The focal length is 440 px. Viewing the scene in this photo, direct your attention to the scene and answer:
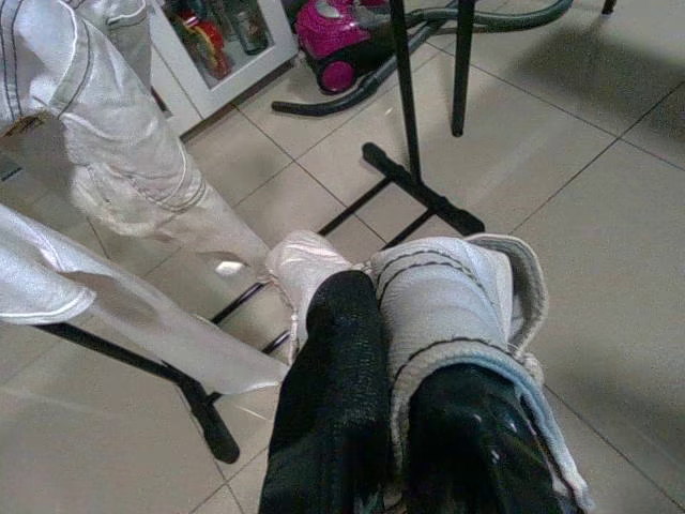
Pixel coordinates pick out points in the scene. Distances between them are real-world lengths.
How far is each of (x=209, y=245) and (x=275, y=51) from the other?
0.706 metres

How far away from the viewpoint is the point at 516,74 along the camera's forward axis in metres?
1.019

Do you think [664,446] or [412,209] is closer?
[664,446]

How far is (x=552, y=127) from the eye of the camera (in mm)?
936

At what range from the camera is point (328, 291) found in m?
0.080

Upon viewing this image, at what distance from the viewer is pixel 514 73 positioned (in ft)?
3.354

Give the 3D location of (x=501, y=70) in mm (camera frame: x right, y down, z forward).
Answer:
(373, -445, 1036)

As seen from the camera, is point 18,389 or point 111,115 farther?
point 18,389

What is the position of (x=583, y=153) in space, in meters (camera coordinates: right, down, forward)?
(0.494, -0.213, 0.897)

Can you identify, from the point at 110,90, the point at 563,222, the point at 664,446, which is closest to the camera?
the point at 110,90

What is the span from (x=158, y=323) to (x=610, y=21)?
116.9cm

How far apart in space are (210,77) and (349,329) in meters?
1.155

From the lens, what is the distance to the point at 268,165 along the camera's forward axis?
1.080 metres

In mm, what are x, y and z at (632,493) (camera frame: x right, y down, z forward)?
(420, 346, 636)

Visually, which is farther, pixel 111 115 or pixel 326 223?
pixel 326 223

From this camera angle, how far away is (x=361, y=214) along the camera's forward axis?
0.956 metres

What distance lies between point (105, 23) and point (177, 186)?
0.179 meters

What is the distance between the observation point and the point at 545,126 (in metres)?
0.942

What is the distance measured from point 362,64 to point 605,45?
1.845 ft

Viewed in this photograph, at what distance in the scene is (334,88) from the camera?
110.6 centimetres

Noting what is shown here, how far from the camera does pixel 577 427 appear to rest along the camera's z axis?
68.9cm

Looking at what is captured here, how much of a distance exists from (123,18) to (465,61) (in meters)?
0.602

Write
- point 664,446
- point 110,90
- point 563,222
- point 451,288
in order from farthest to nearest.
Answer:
point 563,222
point 664,446
point 110,90
point 451,288
